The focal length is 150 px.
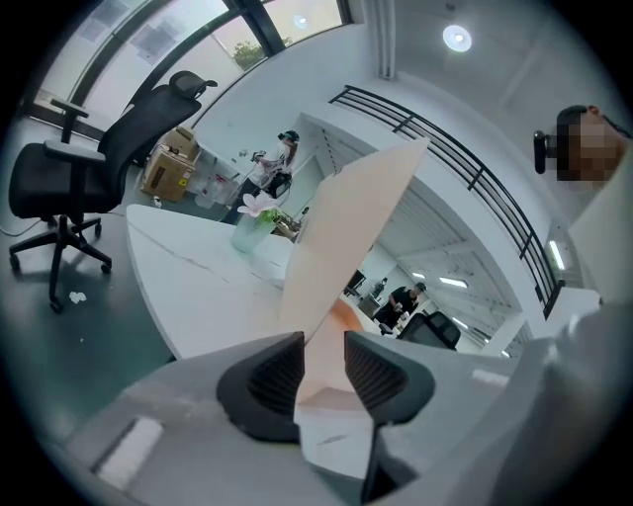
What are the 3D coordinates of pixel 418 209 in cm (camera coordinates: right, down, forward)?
(193.2, -95.4, 254.5)

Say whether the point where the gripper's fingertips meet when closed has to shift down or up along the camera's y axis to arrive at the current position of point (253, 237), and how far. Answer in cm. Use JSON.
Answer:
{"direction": "up", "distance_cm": 9.8}

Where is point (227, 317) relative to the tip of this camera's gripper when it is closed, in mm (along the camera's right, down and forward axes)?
(-136, 30, 68)

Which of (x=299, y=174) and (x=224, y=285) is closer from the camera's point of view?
(x=224, y=285)

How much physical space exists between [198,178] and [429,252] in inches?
193.94

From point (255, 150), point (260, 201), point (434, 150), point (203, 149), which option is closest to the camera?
point (260, 201)

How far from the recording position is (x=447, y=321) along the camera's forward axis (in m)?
0.95

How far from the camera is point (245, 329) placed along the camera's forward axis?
0.611 feet

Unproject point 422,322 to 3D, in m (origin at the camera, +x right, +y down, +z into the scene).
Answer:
(0.875, 0.562, 1.068)

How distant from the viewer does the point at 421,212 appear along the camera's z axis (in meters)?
2.56

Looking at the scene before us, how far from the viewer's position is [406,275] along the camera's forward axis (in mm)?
5422

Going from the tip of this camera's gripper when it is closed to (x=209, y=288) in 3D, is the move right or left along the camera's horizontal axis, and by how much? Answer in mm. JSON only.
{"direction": "left", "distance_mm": 173}

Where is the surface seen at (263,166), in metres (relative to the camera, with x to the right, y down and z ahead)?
(-0.631, -1.006, 1.435)

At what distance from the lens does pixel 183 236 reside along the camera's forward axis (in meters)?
0.21

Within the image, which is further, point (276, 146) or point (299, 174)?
point (299, 174)

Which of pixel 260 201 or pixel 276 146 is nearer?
pixel 260 201

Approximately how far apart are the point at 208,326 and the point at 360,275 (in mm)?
4411

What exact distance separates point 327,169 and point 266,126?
244.9 cm

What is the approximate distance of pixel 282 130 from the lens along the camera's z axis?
7.503 feet

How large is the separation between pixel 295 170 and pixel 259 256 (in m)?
3.69

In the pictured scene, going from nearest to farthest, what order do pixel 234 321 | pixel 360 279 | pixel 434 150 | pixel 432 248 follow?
pixel 234 321 → pixel 434 150 → pixel 432 248 → pixel 360 279

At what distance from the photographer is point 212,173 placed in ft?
5.70

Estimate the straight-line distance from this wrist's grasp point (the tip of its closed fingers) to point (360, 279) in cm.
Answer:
441.8

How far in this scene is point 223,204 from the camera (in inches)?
92.72

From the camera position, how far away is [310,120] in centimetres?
229.3

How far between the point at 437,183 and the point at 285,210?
391.6 cm

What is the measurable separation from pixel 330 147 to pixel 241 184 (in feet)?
7.79
